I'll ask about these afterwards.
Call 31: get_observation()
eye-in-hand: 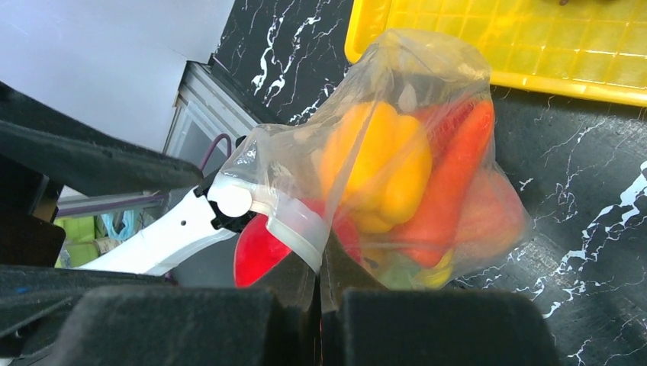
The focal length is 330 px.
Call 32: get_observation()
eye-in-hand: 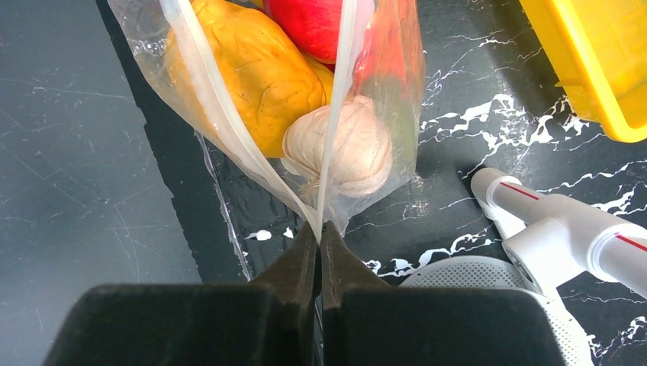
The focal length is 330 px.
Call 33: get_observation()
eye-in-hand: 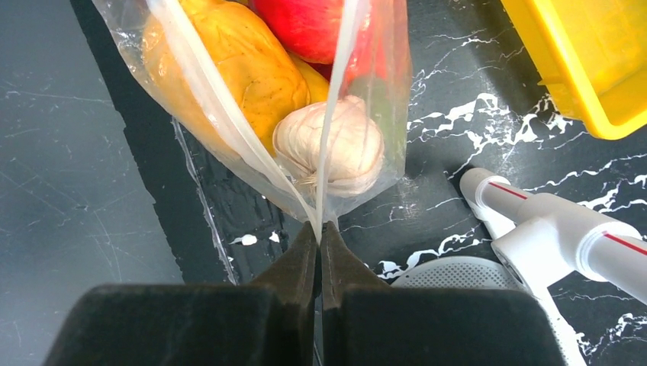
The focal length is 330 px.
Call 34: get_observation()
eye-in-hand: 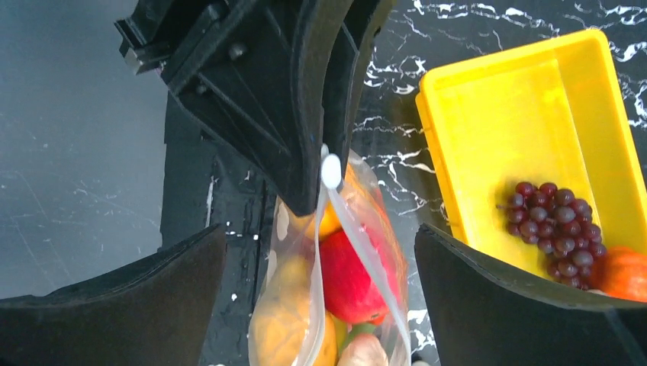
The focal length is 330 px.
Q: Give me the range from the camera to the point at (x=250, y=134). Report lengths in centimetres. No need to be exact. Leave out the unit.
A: 15
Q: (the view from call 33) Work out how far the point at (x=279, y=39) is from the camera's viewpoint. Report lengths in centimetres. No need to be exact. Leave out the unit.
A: 16
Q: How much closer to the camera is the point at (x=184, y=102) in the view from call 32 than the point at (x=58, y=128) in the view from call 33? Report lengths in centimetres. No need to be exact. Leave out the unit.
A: 20
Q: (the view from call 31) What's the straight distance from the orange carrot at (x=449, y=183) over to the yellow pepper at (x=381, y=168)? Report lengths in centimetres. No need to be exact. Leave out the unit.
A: 6
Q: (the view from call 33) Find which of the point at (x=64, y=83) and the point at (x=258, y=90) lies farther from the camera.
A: point at (x=64, y=83)
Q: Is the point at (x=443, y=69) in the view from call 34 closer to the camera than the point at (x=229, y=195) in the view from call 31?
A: no
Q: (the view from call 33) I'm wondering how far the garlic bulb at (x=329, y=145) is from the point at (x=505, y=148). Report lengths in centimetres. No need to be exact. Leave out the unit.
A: 27
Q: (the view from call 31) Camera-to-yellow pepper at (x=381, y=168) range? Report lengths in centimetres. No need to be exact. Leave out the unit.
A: 17
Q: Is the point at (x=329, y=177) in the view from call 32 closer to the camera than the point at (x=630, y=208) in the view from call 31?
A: yes
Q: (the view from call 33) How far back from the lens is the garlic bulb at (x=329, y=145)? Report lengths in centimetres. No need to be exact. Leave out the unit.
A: 13
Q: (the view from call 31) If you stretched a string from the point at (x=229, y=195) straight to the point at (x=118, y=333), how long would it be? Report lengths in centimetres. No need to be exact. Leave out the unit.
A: 13
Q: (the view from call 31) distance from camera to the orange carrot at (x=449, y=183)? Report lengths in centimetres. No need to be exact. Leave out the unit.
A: 20
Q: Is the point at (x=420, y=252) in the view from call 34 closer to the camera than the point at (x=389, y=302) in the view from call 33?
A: no
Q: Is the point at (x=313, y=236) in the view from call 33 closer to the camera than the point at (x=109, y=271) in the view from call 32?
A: yes
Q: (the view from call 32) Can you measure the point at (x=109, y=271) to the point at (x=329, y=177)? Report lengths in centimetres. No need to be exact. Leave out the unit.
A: 37
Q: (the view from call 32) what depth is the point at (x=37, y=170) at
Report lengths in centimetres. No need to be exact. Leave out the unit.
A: 35
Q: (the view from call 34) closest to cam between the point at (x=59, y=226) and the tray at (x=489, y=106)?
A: point at (x=59, y=226)
